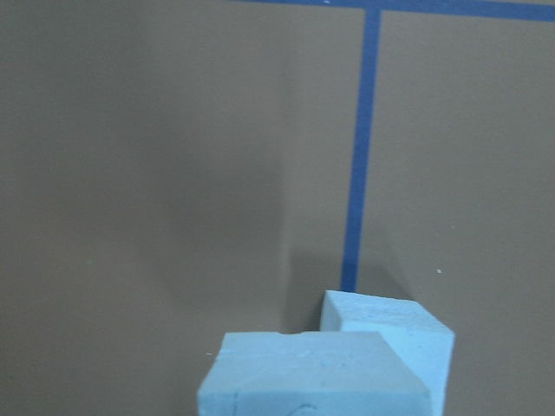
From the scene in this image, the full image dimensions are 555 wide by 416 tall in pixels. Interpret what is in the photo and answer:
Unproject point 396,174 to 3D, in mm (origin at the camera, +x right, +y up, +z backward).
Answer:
(75, 22, -254)

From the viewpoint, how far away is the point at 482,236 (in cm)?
25.7

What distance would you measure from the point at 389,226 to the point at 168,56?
0.174 m

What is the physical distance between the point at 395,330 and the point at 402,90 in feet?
0.475

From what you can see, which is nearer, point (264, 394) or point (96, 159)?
point (264, 394)

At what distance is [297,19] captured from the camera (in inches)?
9.70

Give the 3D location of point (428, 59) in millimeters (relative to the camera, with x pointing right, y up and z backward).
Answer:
(94, 93, -249)

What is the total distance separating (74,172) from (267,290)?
0.142 metres

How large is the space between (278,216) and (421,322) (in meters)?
0.103

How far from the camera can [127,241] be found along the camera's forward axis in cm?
25.5

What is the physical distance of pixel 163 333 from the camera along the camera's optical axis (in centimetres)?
25.9

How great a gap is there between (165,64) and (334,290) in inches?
6.96

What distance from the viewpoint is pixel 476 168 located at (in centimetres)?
25.4

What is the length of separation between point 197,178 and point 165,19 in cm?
9.9

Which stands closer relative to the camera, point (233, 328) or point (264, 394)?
point (264, 394)

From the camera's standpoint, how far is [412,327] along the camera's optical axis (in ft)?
0.659

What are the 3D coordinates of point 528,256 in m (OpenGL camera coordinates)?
(0.161, -0.030, -0.258)

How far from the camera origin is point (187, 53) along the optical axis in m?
0.247

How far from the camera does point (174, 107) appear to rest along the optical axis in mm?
250

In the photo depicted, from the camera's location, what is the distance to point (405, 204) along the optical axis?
25.5cm

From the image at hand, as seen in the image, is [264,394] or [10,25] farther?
[10,25]
